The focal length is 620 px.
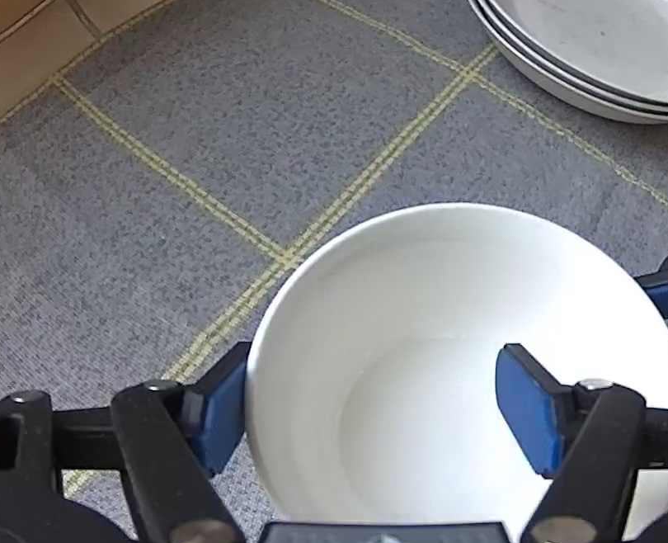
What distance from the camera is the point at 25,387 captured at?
21.0cm

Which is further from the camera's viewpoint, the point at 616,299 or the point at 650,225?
the point at 650,225

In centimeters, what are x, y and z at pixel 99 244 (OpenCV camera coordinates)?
(-9.8, -1.0, 24.2)

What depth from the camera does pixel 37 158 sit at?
261 mm

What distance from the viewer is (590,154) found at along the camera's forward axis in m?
0.291

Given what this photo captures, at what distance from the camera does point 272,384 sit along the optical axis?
13.9 cm

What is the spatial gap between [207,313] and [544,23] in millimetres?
241

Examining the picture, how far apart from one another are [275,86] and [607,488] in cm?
26.4

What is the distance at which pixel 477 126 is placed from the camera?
0.960 ft

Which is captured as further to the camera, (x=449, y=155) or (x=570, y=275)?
(x=449, y=155)

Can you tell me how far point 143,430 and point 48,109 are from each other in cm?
23.8

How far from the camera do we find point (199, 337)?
22.7cm

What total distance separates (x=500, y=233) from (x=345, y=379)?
58 millimetres

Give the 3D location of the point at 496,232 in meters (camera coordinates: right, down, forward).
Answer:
(0.045, -0.011, 0.165)

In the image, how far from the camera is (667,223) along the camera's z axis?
0.274 m

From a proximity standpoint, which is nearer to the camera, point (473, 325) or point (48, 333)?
point (473, 325)

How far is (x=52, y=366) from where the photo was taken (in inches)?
8.46

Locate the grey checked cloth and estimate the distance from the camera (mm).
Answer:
(226, 118), 281 mm
